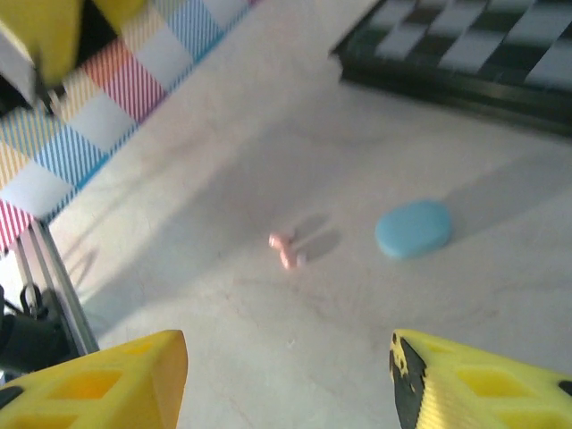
Quick one: depth of point 326,386?
[a] 137 mm [b] 69 mm [c] 275 mm
Answer:
c
Which of point 303,76 and point 196,245 is at the greater distance from the camera?
[a] point 303,76 [b] point 196,245
Answer:
a
Give the 3D distance separating point 426,18 and point 196,245.
[a] 363 mm [b] 203 mm
Answer:
a
Quick check: how far is point 303,76 from point 399,103?
[a] 600 mm [b] 252 mm [c] 163 mm [d] 389 mm
Answer:
c
Tell me which of point 368,350 and point 426,18 is more distant from the lens.
[a] point 426,18 [b] point 368,350
Answer:
a
What is the distance between the camera and point 317,285?
[a] 1537 mm [b] 323 mm [c] 704 mm [d] 148 mm
Answer:
b
Looking at this photo, what's the depth of point 399,103?
[a] 390 mm [b] 240 mm
Answer:
a
Report the point-to-point distance between point 368,350 and point 326,386.
[a] 80 mm [b] 24 mm [c] 43 mm [d] 148 mm
Answer:
c
